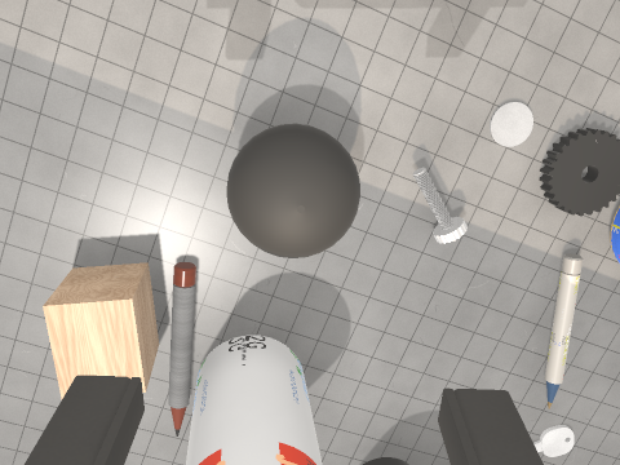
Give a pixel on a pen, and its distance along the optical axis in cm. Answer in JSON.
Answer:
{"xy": [562, 323], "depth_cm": 34.5}

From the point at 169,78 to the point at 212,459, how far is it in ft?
0.610

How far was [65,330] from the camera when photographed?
26.4cm

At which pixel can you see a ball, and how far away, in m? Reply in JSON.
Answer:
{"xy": [293, 190], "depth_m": 0.241}

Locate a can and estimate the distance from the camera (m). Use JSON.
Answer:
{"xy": [252, 407], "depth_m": 0.260}

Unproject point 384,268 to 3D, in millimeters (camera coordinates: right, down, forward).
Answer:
(45, 21, 330)

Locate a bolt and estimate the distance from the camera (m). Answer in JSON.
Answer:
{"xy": [439, 211], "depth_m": 0.309}

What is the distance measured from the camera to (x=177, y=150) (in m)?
0.294

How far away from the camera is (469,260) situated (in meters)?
0.335

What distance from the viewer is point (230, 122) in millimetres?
293

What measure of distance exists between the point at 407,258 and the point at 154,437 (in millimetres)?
195

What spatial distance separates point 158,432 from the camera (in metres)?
0.345

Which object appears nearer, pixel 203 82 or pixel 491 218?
pixel 203 82

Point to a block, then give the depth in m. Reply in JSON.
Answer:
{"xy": [103, 323], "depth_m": 0.266}

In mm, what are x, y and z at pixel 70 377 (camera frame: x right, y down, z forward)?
(-120, 73, 272)

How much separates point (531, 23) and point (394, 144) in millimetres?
96

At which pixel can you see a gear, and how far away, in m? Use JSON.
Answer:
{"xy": [598, 176], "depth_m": 0.317}

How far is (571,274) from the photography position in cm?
33.5

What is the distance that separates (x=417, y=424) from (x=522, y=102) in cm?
21.5

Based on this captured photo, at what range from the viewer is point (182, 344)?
0.315 metres

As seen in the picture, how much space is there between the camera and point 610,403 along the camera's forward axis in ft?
1.254

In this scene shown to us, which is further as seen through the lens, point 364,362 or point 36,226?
point 364,362
